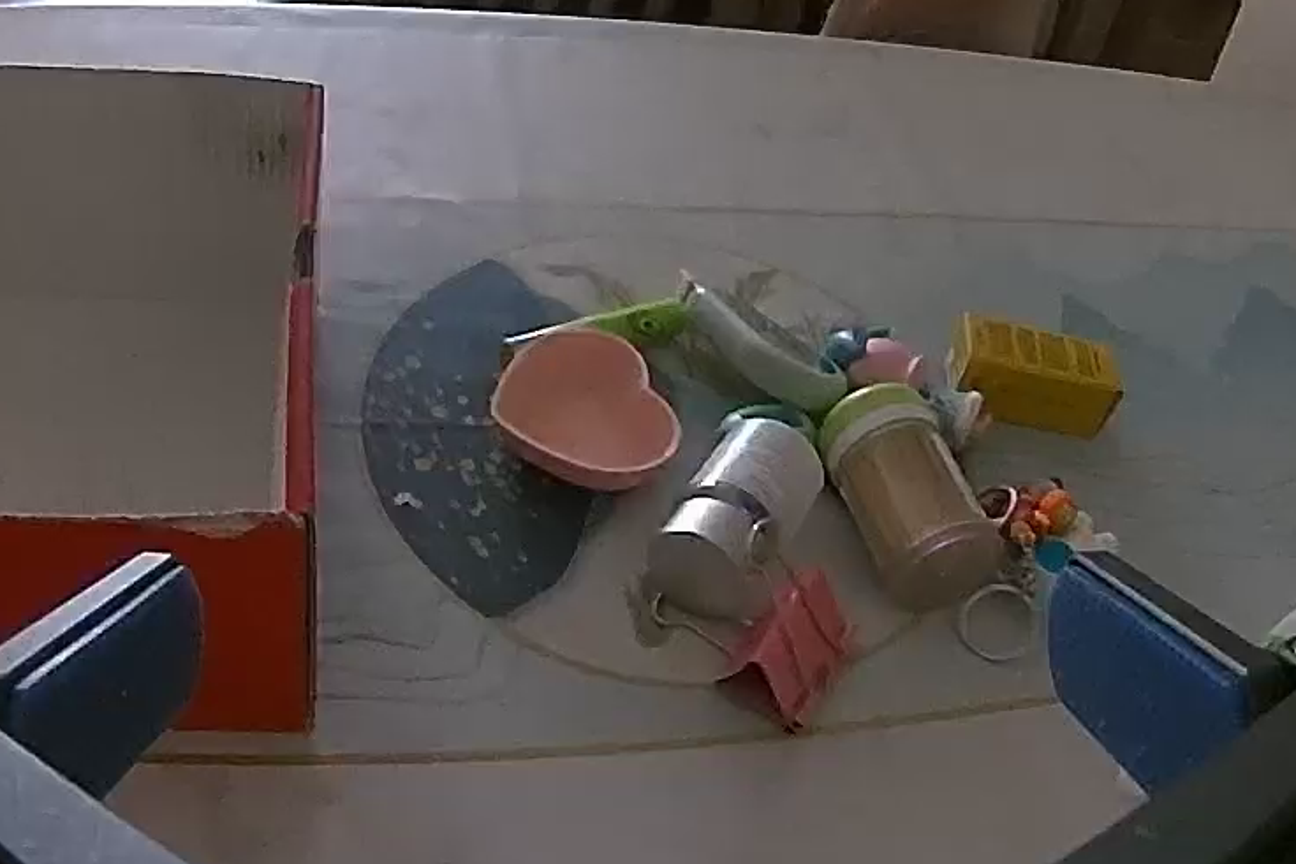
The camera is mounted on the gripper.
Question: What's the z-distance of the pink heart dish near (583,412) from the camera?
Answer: About 51.4 centimeters from the camera.

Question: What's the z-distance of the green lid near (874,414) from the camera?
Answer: About 50.2 centimeters from the camera.

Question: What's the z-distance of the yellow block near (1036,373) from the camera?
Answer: About 56.2 centimeters from the camera.

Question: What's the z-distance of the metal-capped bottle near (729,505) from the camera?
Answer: About 45.8 centimeters from the camera.

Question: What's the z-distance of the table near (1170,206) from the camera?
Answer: About 75.4 centimeters from the camera.

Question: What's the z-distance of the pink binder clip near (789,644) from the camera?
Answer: About 43.7 centimeters from the camera.

